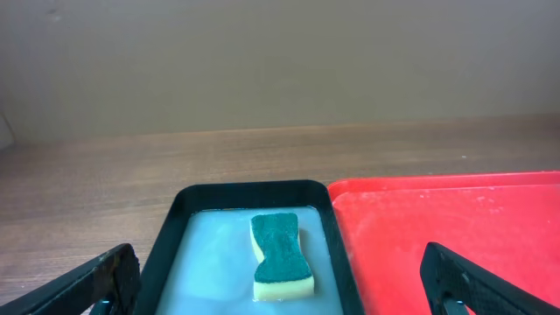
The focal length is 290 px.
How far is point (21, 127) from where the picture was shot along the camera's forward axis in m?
0.591

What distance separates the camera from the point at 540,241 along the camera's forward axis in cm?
31.5

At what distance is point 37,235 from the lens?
350 mm

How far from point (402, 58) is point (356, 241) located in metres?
0.410

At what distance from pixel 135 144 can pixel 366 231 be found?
0.470 meters

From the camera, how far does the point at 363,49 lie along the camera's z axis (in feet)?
1.811

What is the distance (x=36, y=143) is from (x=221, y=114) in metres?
0.392

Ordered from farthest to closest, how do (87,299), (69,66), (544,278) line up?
(69,66), (544,278), (87,299)

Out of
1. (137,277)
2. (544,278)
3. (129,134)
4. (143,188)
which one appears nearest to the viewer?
(137,277)

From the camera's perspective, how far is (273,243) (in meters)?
0.288

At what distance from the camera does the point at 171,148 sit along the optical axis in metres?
0.547

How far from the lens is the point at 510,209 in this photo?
36.2 cm

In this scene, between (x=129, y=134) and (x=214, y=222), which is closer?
(x=214, y=222)

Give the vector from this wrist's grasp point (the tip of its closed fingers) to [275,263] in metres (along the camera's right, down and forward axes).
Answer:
(-0.004, 0.065, 0.170)

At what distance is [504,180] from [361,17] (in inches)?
14.15

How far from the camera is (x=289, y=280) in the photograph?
251 mm

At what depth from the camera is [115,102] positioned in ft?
1.889

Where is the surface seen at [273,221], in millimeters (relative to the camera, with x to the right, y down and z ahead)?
(-8, 70, 315)

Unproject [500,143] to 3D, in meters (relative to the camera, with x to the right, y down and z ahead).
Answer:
(0.410, -0.027, 0.524)

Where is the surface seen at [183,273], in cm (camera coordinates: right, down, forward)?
(-10.0, 11.9, 29.1)

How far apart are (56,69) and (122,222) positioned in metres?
0.379

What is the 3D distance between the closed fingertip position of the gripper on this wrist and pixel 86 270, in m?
0.054

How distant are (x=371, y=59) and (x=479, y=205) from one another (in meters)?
0.331

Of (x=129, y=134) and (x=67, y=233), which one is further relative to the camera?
(x=129, y=134)

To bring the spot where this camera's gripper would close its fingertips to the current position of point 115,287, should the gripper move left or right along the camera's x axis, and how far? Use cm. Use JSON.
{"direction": "left", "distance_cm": 4.8}

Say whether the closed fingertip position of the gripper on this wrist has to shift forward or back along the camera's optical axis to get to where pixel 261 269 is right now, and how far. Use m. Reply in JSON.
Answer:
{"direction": "forward", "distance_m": 0.165}

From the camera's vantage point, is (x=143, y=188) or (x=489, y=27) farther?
(x=489, y=27)
